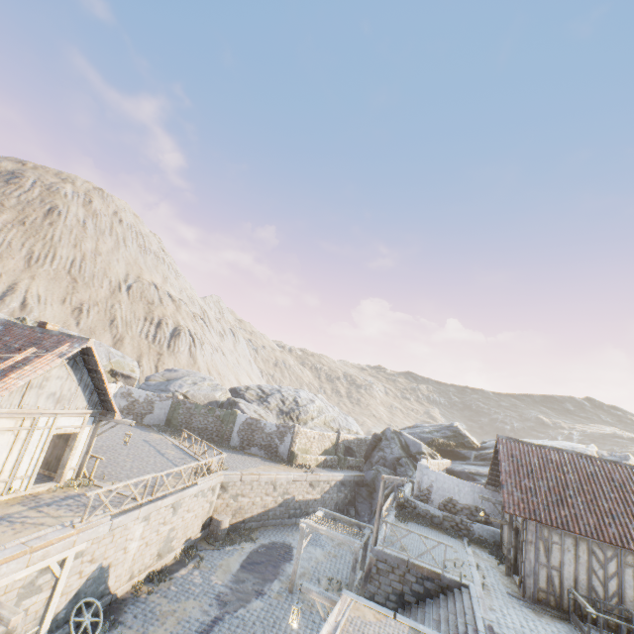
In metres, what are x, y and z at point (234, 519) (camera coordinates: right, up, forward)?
(-5.31, -13.01, 20.36)

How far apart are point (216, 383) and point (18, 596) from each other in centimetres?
2882

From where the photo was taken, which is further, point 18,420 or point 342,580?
point 342,580

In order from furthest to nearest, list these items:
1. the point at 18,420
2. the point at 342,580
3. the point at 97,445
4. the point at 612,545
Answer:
1. the point at 97,445
2. the point at 342,580
3. the point at 612,545
4. the point at 18,420

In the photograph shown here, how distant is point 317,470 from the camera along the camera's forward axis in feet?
90.4

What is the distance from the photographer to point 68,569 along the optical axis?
995 centimetres

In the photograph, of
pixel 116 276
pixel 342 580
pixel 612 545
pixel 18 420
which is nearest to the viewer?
pixel 18 420

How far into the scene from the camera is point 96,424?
1441 cm

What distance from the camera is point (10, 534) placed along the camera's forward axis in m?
9.35

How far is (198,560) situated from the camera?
16.1m

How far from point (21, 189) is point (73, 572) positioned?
275 ft

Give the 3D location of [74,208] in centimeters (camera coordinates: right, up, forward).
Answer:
(-5473, 2451, 7162)

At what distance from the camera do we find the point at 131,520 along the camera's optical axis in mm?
12359

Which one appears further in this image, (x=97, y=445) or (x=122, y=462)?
(x=97, y=445)

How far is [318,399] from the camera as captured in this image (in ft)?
145

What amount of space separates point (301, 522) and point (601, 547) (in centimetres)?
1244

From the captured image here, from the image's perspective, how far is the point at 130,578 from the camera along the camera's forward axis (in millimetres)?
13023

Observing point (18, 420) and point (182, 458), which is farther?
point (182, 458)

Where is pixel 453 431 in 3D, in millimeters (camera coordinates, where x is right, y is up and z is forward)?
(15267, -12825, 35531)

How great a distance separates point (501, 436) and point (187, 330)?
5980 centimetres

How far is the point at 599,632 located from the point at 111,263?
82.0 m

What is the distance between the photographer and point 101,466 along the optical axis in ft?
54.6

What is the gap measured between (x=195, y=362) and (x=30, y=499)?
49766mm
